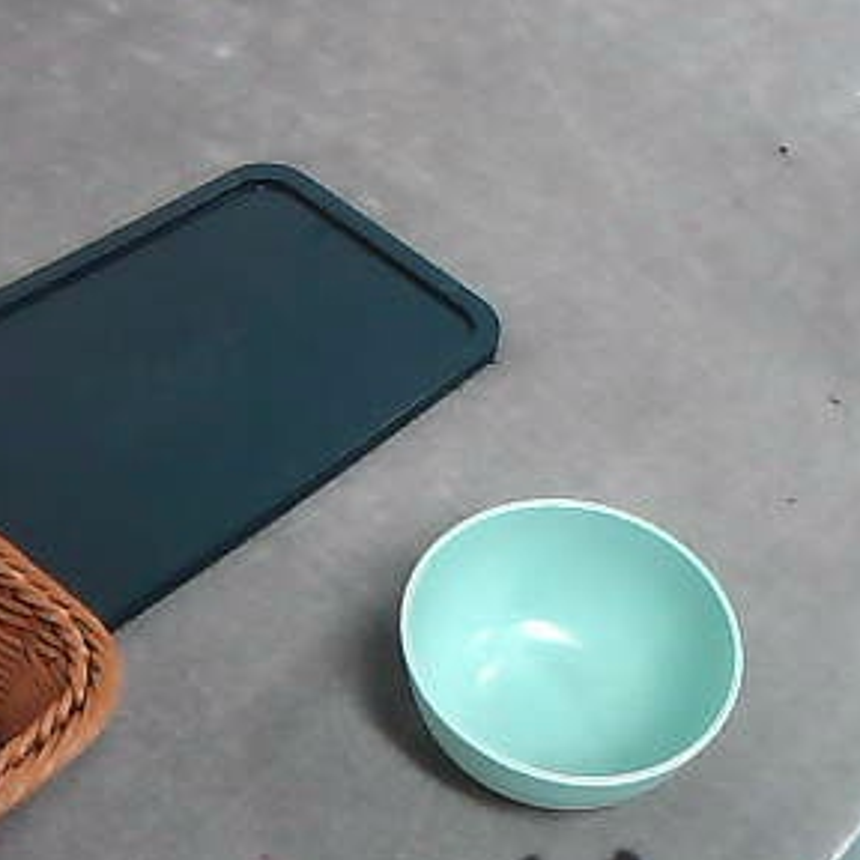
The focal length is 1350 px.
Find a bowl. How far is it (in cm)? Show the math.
Pixel: (568, 640)
Edges: (524, 504), (622, 798)
Size in pixels = √((622 - 524)² + (798 - 504)²) = 310 px
Physical size ≈ 11.5 cm
Distance from the camera = focal length · physical size / size in pixels = 1350 · 11.5 / 310 = 50.1 cm
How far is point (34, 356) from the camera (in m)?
0.56
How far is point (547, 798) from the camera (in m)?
0.46
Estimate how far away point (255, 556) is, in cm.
52.9
